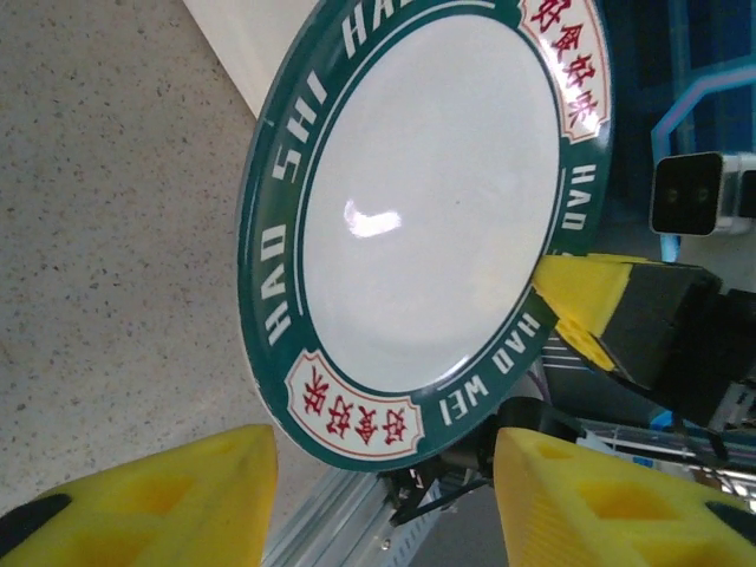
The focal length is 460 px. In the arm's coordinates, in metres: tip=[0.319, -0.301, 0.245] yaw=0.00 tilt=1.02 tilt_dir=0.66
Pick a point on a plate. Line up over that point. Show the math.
Plate: pixel (425, 223)
Spot straight below the gripper: (34, 368)
Gap right in the image ≈ 0.059 m
Gap up in the image ≈ 0.061 m
Image right, in the arm's axes = (cos(yaw), sin(yaw)) = (cos(0.00), sin(0.00)) = (1.000, 0.000)
Image up, in the arm's axes = (-sin(yaw), cos(yaw)) = (0.000, 1.000)
Move = gap right * image right + gap up * image up = 0.059 * (1.000, 0.000) + 0.061 * (0.000, 1.000) = (0.059, 0.061) m
New position = tip + move = (0.319, -0.301) + (0.059, 0.061) = (0.378, -0.240) m
Distance to move = sqrt(0.059^2 + 0.061^2) = 0.085 m
Lined up before the move (within 0.02 m)? 0.085 >= 0.02, so no
